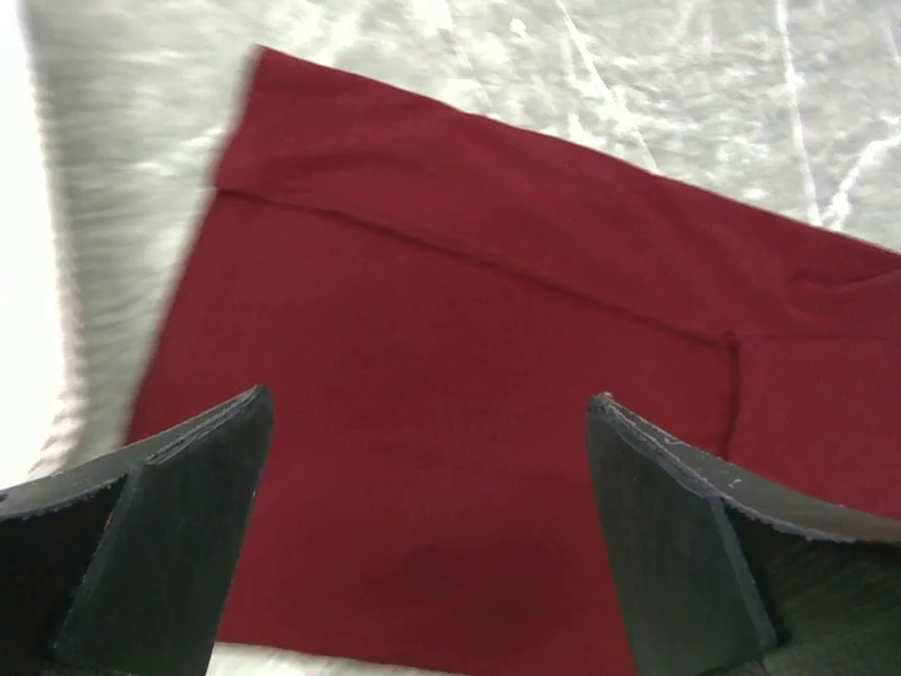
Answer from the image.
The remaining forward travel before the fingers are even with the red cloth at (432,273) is 7.1 in.
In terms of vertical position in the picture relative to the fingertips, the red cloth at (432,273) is further up.
